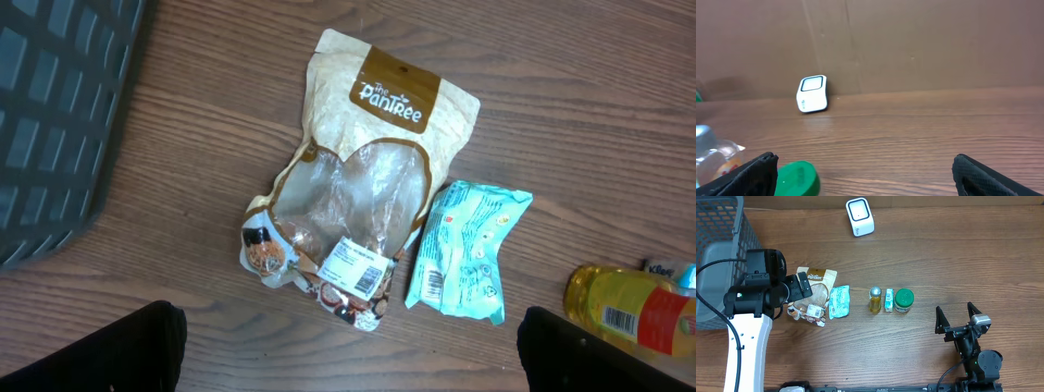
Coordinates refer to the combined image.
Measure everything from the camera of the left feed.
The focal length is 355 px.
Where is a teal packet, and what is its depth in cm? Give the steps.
Location: (468, 251)
Endpoints: (453, 316), (484, 185)
Apparent size = sqrt((484 - 453)^2 + (316 - 185)^2) = 135 px
True size: about 11.3 cm
Depth = focal length * true size / apparent size = 355 * 11.3 / 135 = 29.7 cm
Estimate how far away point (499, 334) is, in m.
0.323
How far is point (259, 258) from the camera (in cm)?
27.1
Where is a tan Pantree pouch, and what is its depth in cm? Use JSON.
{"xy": [364, 186], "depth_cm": 28.2}
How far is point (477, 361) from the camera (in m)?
0.320
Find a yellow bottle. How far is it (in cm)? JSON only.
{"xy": [629, 316], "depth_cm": 26.7}
